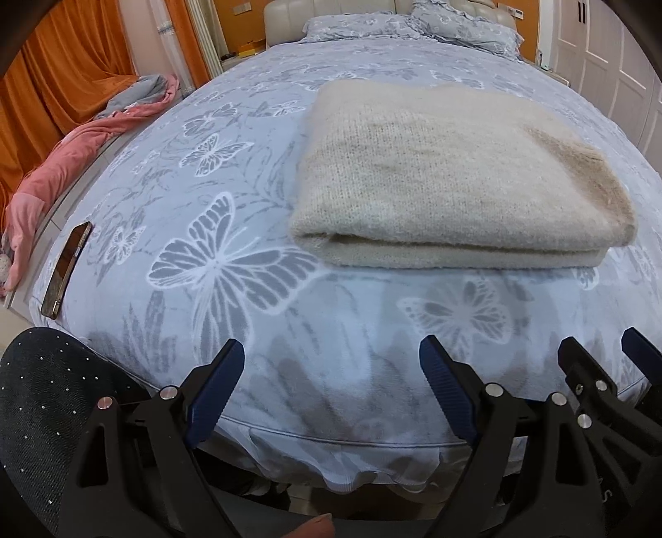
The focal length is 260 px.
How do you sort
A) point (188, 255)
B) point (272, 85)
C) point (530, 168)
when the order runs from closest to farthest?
point (530, 168) < point (188, 255) < point (272, 85)

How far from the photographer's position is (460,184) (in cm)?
11.6

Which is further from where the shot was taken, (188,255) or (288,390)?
(188,255)

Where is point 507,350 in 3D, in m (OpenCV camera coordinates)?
(0.107, 0.048, 0.120)

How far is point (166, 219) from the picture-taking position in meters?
0.227

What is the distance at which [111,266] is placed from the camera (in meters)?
0.204

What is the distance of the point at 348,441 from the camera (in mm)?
116

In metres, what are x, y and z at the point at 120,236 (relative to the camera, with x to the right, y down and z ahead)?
(-0.253, -0.040, 0.230)

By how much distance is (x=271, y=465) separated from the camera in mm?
135

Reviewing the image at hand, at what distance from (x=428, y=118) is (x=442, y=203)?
0.057 metres

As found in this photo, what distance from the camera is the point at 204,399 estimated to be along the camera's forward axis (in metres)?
0.070

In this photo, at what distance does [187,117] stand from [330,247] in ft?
1.837

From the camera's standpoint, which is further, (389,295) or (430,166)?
(389,295)

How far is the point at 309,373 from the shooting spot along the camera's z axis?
133mm

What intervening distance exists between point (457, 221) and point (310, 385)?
0.382 ft

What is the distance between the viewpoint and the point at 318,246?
0.484ft

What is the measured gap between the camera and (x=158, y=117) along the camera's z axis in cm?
118.5

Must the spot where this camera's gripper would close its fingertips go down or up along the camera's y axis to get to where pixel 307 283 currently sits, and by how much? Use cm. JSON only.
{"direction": "up", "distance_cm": 2.6}

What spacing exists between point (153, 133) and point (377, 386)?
0.685m

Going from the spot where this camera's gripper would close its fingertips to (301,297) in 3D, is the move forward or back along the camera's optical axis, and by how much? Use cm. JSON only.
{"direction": "forward", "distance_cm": 2.7}

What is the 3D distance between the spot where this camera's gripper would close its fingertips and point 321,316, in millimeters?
21

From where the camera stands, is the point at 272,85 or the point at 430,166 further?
the point at 272,85

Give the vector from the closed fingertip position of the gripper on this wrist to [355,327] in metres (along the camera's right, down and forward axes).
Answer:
(0.015, -0.001, 0.013)

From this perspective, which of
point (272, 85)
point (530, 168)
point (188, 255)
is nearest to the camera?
point (530, 168)

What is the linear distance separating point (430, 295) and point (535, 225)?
0.254 feet

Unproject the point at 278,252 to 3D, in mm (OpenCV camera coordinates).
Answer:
(-37, -12, 180)

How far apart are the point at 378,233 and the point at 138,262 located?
0.223 metres
